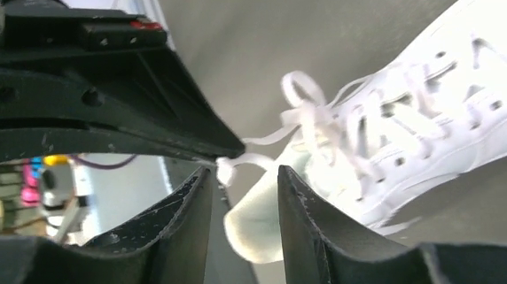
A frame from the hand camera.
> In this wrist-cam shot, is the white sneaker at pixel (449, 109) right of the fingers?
yes
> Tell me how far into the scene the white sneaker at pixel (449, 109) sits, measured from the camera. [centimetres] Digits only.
17
